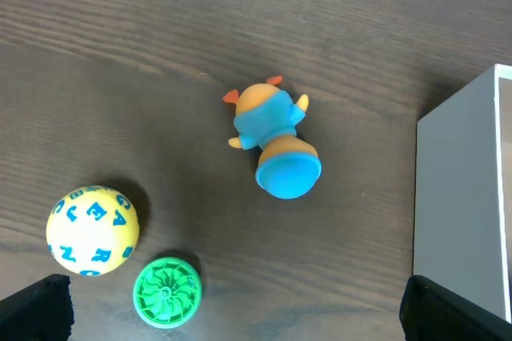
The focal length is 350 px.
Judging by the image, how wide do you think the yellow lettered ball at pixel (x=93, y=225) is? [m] I'd say 0.062 m.
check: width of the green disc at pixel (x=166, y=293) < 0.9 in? no
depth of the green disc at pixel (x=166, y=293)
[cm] 25.9 cm.
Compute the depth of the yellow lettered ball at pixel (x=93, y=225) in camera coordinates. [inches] That's 9.2 in.
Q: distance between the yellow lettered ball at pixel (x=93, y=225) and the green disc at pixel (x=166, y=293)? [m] Close to 0.075 m.
